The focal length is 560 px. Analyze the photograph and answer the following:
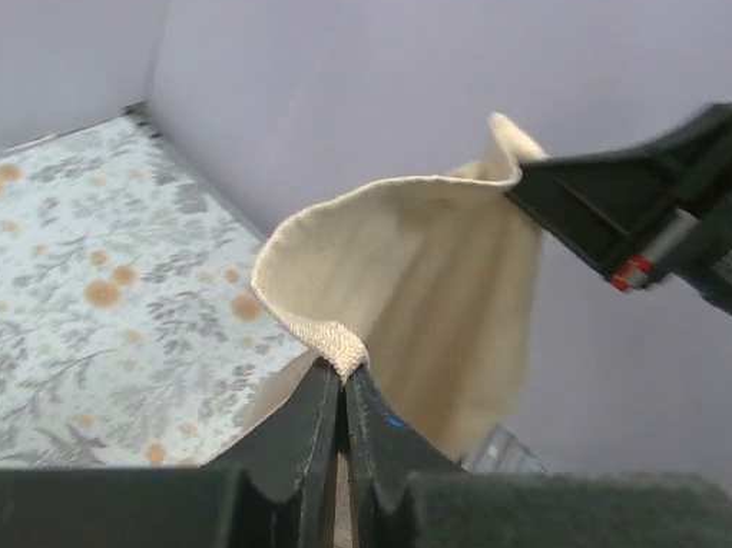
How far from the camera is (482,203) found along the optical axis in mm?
306

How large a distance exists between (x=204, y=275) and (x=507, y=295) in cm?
52.8

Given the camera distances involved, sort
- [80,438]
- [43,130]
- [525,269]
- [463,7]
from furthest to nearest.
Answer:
[43,130] > [463,7] > [80,438] > [525,269]

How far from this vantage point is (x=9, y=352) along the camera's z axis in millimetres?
574

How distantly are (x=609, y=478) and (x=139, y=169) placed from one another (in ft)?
2.865

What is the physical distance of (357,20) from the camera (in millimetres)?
672

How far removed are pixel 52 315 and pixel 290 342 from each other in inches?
11.52

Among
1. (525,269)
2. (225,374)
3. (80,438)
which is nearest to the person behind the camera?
(525,269)

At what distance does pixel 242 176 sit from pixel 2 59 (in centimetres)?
33.8

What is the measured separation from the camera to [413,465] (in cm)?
7.9

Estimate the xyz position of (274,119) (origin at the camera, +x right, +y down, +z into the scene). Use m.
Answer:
(-0.128, -0.215, 0.793)

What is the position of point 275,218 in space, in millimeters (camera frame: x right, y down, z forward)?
(-139, -85, 870)

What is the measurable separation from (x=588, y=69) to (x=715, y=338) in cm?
32.8

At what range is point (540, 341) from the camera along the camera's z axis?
74.6 cm

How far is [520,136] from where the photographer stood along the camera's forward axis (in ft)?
1.070

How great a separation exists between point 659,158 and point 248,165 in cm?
66.2

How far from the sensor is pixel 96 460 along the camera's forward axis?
1.812 ft

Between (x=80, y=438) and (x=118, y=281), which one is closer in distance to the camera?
(x=80, y=438)

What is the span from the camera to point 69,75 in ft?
2.433

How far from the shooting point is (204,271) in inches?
30.03

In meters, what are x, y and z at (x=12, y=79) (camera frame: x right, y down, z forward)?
(-0.428, -0.236, 0.673)

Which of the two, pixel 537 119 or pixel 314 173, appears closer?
pixel 537 119

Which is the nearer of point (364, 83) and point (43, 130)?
point (364, 83)
